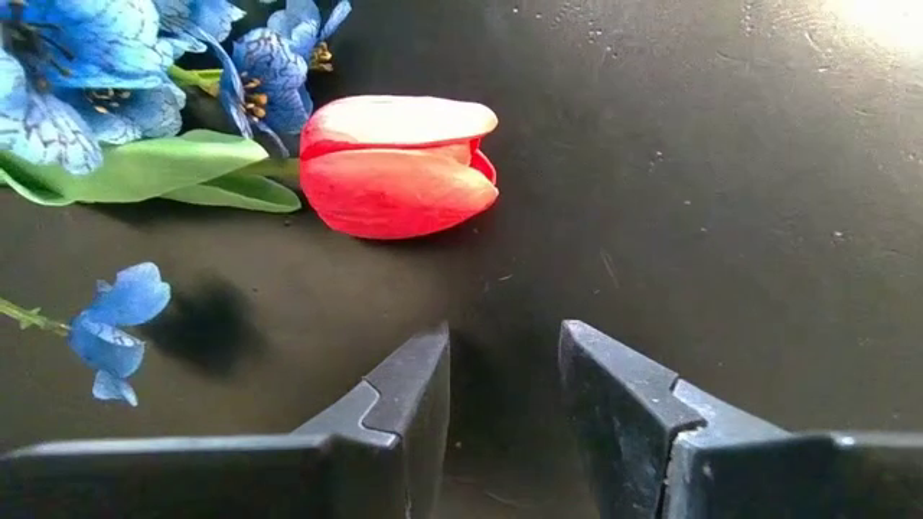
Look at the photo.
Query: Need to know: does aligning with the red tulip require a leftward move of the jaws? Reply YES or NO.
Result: YES
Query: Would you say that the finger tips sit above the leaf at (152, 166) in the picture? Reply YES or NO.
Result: NO
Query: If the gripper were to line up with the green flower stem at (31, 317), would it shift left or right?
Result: left
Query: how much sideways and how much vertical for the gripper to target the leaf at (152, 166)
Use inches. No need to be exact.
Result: left: 3 / up: 2
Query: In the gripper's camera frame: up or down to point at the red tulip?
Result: up
